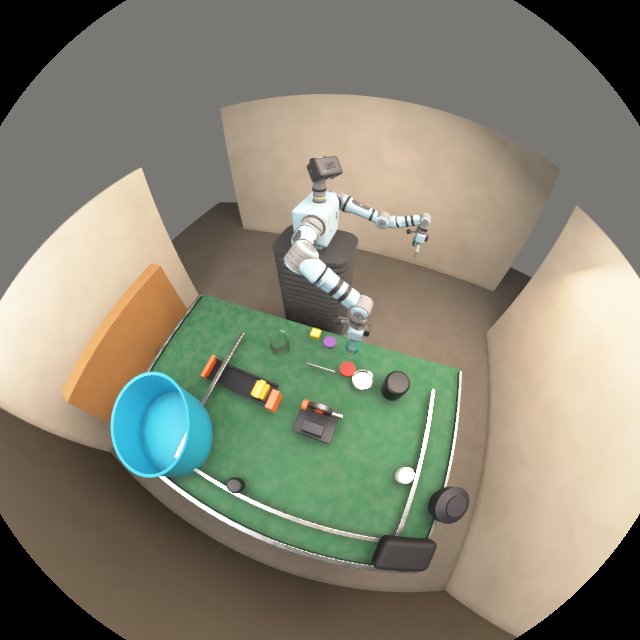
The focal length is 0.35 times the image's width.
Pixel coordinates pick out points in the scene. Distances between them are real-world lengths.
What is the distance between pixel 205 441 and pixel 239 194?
2.875 meters

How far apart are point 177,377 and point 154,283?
24.21 inches

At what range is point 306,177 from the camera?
83.80 inches

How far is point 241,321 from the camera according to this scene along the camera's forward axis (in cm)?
115.9

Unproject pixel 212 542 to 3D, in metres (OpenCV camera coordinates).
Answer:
(-0.737, 1.526, 0.871)

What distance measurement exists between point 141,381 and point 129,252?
111.0cm

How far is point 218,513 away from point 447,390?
1142mm

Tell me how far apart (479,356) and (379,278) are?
1.346 metres

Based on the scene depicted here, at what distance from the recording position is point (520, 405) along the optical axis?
1097mm

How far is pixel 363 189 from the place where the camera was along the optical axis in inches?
80.60

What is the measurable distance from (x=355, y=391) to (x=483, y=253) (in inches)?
90.15

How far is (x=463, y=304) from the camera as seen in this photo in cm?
218.0

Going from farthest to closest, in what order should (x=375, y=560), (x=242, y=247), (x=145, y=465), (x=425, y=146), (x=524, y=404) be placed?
(x=242, y=247) > (x=425, y=146) > (x=524, y=404) > (x=145, y=465) > (x=375, y=560)

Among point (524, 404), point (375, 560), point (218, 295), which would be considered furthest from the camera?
point (218, 295)

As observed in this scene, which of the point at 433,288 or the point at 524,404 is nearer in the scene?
the point at 524,404

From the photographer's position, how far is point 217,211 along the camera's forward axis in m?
3.461

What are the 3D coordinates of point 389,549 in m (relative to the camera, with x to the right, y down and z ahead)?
(0.232, 0.767, 0.446)

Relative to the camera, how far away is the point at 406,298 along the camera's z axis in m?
2.214

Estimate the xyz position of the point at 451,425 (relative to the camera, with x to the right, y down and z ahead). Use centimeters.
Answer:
(59.5, 47.7, 82.3)

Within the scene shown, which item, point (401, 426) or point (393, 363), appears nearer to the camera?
point (401, 426)

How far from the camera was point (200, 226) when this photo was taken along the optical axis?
124.83 inches

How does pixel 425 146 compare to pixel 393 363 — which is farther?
pixel 425 146

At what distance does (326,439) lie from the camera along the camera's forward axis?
2.610ft
